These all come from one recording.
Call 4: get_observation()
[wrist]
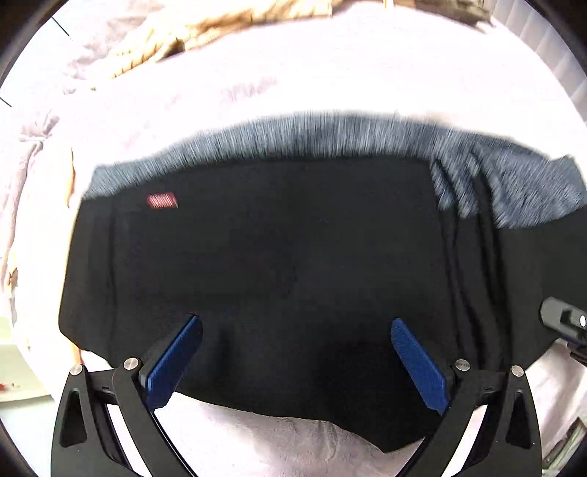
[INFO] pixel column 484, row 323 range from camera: 102 millimeters
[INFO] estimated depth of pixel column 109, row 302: 125 millimeters
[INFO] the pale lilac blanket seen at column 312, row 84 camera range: 158 millimeters
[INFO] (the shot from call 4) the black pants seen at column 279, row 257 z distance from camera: 124 millimeters
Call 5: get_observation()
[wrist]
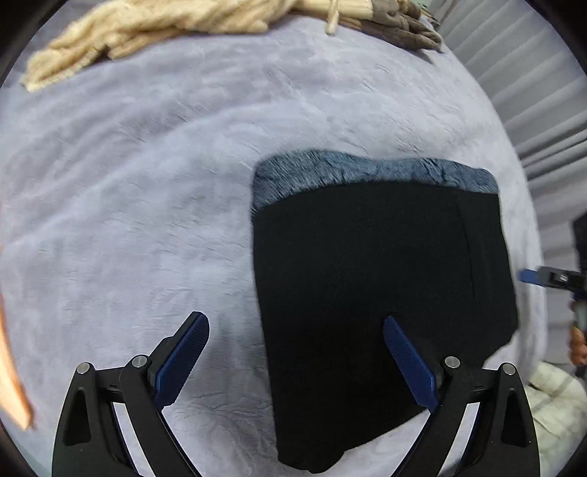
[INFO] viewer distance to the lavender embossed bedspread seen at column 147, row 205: 135 millimeters
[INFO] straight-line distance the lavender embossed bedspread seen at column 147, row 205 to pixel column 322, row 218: 126 millimeters
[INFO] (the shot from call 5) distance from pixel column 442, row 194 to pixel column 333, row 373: 160 millimeters
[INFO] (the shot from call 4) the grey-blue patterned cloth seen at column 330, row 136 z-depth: 125 millimeters
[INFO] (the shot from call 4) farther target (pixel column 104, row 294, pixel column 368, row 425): pixel column 104, row 294
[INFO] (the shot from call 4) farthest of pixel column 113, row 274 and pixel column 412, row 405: pixel column 113, row 274
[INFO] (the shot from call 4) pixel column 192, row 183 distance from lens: 136 millimeters
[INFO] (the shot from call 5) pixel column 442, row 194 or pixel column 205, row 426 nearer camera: pixel column 205, row 426
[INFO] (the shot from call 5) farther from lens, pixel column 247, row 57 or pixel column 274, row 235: pixel column 247, row 57
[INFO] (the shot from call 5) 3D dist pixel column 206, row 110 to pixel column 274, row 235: 124 millimeters
